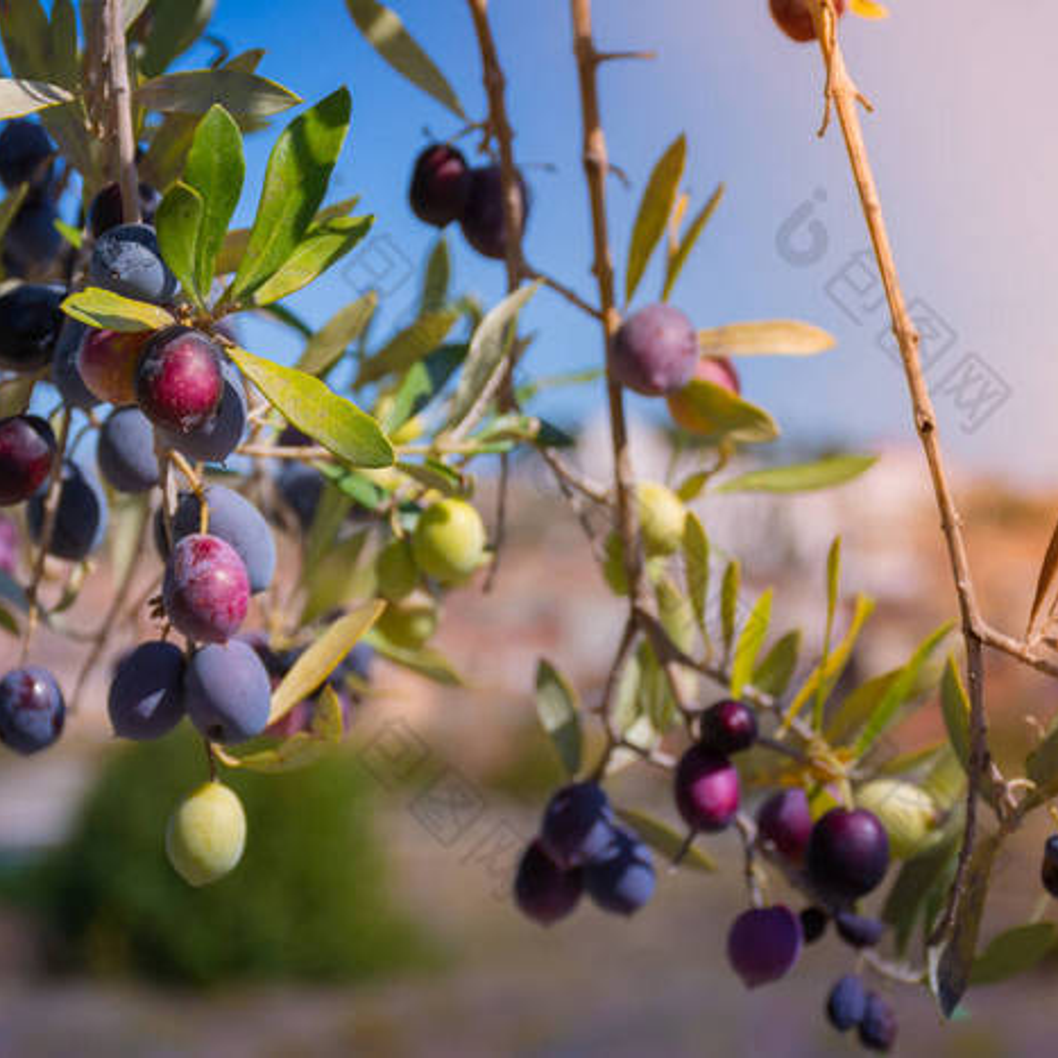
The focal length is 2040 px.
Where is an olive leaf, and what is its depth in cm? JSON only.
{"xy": [293, 191], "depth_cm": 38.9}
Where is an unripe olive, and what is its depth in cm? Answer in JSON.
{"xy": [207, 834], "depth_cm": 43.5}
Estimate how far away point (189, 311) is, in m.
0.400
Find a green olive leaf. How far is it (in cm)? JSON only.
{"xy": [318, 411], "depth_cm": 38.5}
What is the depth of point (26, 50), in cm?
44.1
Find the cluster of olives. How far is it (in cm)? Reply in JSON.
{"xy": [465, 198], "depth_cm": 54.8}
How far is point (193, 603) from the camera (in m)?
0.412
